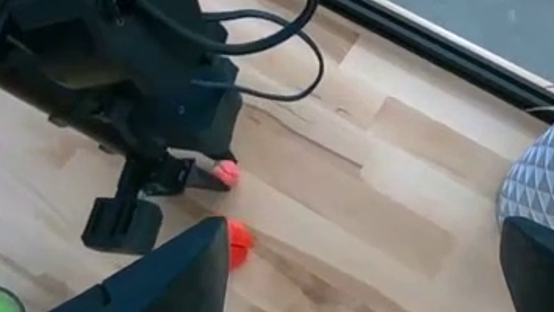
Prompt: Tell me: the spot at pixel column 196, row 132 or the spot at pixel column 431, row 130, which is nearer the camera?
Response: spot at pixel column 196, row 132

Prompt: How much distance lies between the spot at pixel column 155, row 176 and the spot at pixel column 495, row 60, point to point? I need it in mm. Leave out the unit.
Response: 330

Prompt: Which is nearest the camera out of the spot at pixel column 197, row 85 and the spot at pixel column 495, row 60?
Response: spot at pixel column 197, row 85

Prompt: Which of the spot at pixel column 510, row 126 and the spot at pixel column 155, row 176 is at the front, depth-wise?
Response: spot at pixel column 155, row 176

